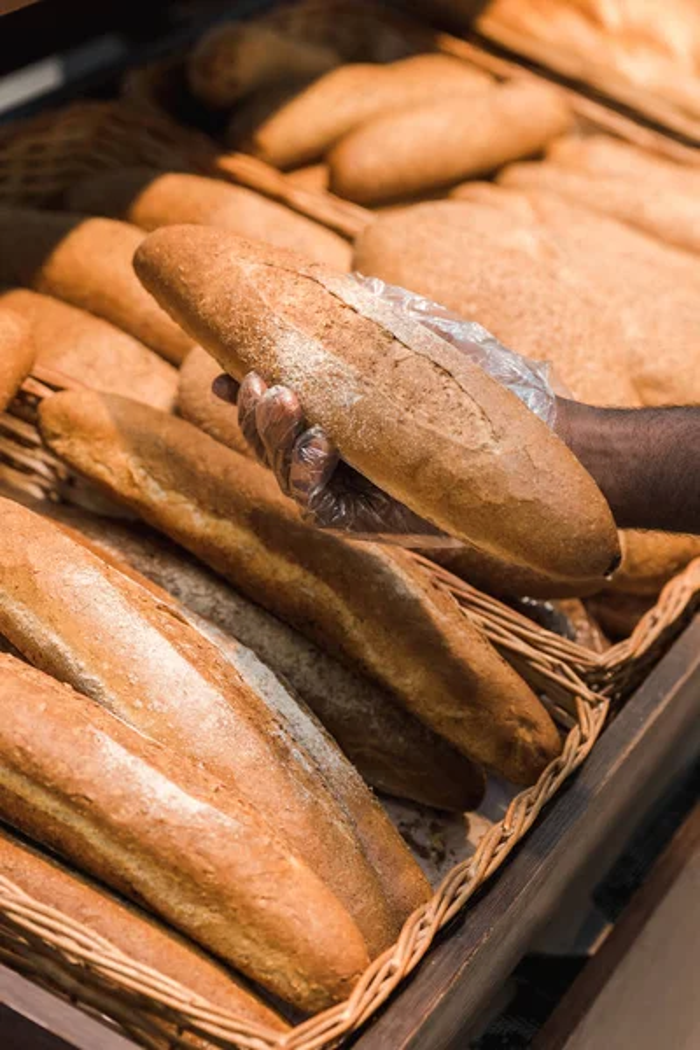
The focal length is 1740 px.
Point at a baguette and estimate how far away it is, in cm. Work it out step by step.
Location: (307, 573)
Endpoints: (51, 398), (555, 751)
Size in pixels = √((555 - 51)² + (751 - 398)²) = 615 px
Physical size ≈ 38.0 cm
Depth = focal length · physical size / size in pixels = 1740 · 38.0 / 615 = 107.5 cm
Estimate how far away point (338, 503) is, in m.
1.019
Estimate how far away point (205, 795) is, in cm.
89.9
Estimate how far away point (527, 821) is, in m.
1.002
